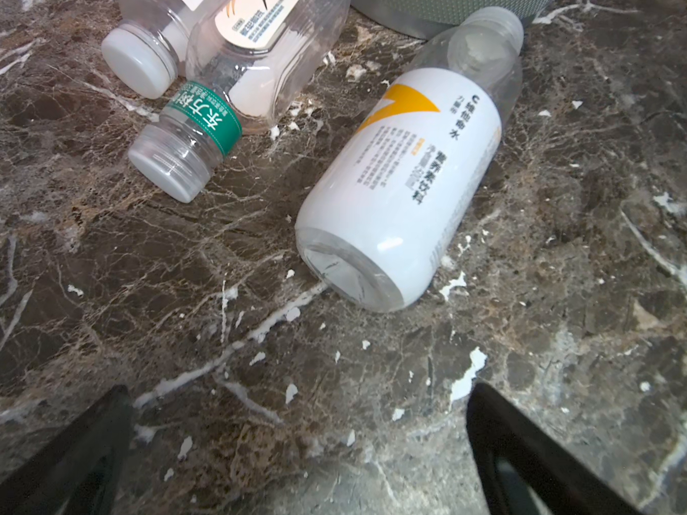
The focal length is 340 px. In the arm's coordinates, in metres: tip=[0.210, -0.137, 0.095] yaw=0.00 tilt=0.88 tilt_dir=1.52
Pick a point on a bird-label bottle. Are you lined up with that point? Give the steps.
Bird-label bottle: at (257, 45)
Spot straight below the gripper: (283, 388)
Offset right in the image: about -0.017 m
Offset up in the image: about 0.152 m
Image right, in the arm's axes = (cos(yaw), sin(yaw)) = (cos(0.00), sin(0.00)) = (1.000, 0.000)
Image up, in the arm's axes = (-sin(yaw), cos(yaw)) = (0.000, 1.000)
Move = offset right * image right + offset up * image up = -0.017 * (1.000, 0.000) + 0.152 * (0.000, 1.000) = (-0.017, 0.152) m
Goal = tip + move = (0.210, -0.137) + (-0.017, 0.152) = (0.193, 0.015) m
Length of the move = sqrt((-0.017)^2 + 0.152^2) = 0.153 m
Lined up (within 0.02 m)? 0.153 >= 0.02, so no
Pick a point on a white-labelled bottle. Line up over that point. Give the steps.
White-labelled bottle: at (386, 204)
Spot straight below the gripper: (283, 388)
Offset right in the image: about 0.038 m
Offset up in the image: about 0.065 m
Image right, in the arm's axes = (cos(yaw), sin(yaw)) = (cos(0.00), sin(0.00)) = (1.000, 0.000)
Image up, in the arm's axes = (-sin(yaw), cos(yaw)) = (0.000, 1.000)
Move = offset right * image right + offset up * image up = 0.038 * (1.000, 0.000) + 0.065 * (0.000, 1.000) = (0.038, 0.065) m
Goal = tip + move = (0.210, -0.137) + (0.038, 0.065) = (0.248, -0.072) m
Length of the move = sqrt(0.038^2 + 0.065^2) = 0.075 m
Lined up before the move (within 0.02 m)? 0.075 >= 0.02, so no
